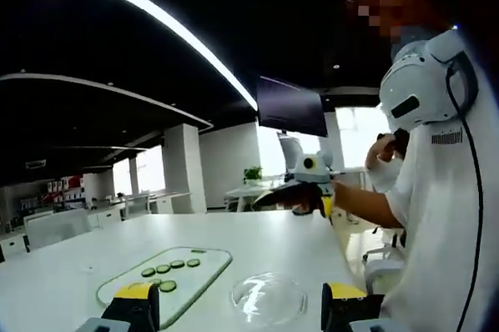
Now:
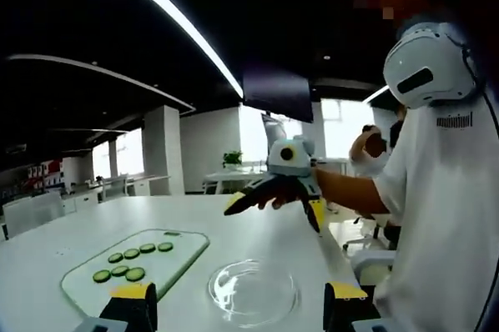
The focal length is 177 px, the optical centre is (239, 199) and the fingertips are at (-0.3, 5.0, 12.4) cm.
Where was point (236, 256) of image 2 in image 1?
[256, 270]
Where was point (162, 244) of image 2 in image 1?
[190, 261]
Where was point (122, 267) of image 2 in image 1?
[155, 280]
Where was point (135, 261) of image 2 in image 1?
[167, 275]
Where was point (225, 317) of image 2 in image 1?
[244, 322]
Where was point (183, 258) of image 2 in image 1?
[210, 272]
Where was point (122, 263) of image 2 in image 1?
[155, 276]
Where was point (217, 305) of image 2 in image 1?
[238, 312]
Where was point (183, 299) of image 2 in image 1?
[209, 307]
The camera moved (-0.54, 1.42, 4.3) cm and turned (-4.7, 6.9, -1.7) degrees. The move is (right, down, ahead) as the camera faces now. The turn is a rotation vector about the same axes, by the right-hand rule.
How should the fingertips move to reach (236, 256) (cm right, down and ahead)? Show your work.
Match in image 1: (256, 270)
Lens distortion: small
Without the rotation = (256, 270) rotated by (4.7, -6.9, 1.7) degrees = (233, 254)
Parallax in x = 233 - 236 = -3 px, too small to triangulate
Depth by eye ≈ 28.5 cm
Right of the camera ≈ -0.4 cm
Down from the camera ≈ 9.6 cm
From the fingertips = (right, down, depth) - fingertips = (-0.4, 9.6, 28.5) - (-0.3, 5.0, 12.4) = (-0.1, 4.6, 16.1) cm
Between the fingers? no
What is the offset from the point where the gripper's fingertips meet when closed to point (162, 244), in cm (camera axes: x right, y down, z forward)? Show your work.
Match in image 1: (190, 261)
Lens distortion: small
Without the rotation = (190, 261) rotated by (4.7, -6.9, 1.7) degrees = (166, 246)
Parallax in x = 166 - 162 = 4 px, too small to triangulate
Depth by eye ≈ 31.2 cm
Right of the camera ≈ -14.9 cm
Down from the camera ≈ 8.8 cm
From the fingertips = (right, down, depth) - fingertips = (-14.9, 8.8, 31.2) - (-0.3, 5.0, 12.4) = (-14.6, 3.8, 18.8) cm
Between the fingers? no
